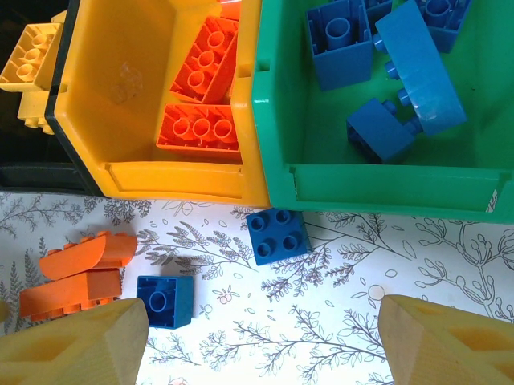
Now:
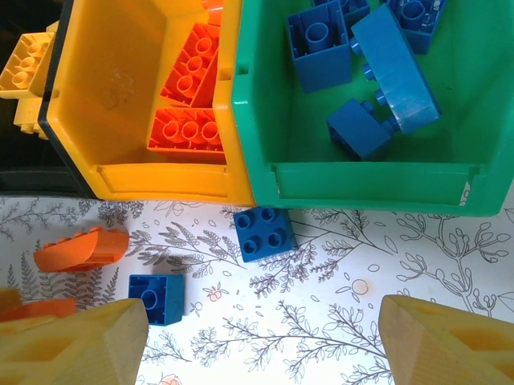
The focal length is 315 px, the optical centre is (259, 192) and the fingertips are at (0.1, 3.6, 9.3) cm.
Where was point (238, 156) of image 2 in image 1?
[256, 156]
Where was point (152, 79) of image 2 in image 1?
[161, 73]
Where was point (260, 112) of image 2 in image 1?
[280, 111]
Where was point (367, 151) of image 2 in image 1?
[389, 154]
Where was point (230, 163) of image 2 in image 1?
[246, 163]
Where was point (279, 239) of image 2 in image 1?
[295, 242]
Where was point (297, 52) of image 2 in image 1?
[317, 48]
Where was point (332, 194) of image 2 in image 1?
[352, 197]
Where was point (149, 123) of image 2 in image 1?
[158, 120]
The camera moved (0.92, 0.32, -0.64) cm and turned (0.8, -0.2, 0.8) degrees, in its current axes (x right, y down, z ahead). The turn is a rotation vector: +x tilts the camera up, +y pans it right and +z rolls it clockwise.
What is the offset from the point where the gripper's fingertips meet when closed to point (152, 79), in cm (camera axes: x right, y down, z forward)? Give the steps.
Same point in image 1: (161, 73)
Lens distortion: small
Corrected for the turn = (161, 73) rotated by (-0.8, 0.2, -0.8) degrees = (161, 79)
Parallax in x = 161 - 152 = 9 px, too small to triangulate
Estimated depth ~ 25.9 cm
Right of the camera = (x - centre x) * depth / focal length = (152 - 259) * 25.9 / 315 = -8.8 cm
Down from the camera = (y - centre y) * depth / focal length = (79 - 192) * 25.9 / 315 = -9.3 cm
Offset = (right, down, depth) - fingertips = (-8.8, -9.3, 25.9) - (0.1, 3.6, 9.3) = (-8.9, -12.9, 16.6) cm
Between the fingers? no
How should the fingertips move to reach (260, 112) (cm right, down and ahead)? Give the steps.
Same point in image 1: (280, 111)
Lens distortion: small
Corrected for the turn = (280, 111) rotated by (-0.8, 0.2, -0.8) degrees = (280, 115)
Parallax in x = 280 - 260 = 20 px
Pixels from centre = 280 - 259 = 21 px
Depth = (focal length * move right - pixels from centre * move ahead) / parallax = (315 * 0.92 - 21 * (-0.64)) / 20 = (289.8 - (-13.44)) / 20 = 303.24 / 20 = 15.2 cm
Right of the camera = (x - centre x) * depth / focal length = (260 - 259) * 15.2 / 315 = 0.0 cm
Down from the camera = (y - centre y) * depth / focal length = (112 - 192) * 15.2 / 315 = -3.9 cm
Offset = (right, down, depth) - fingertips = (0.0, -3.9, 15.2) - (0.1, 3.6, 9.3) = (-0.1, -7.5, 5.9) cm
Between the fingers? no
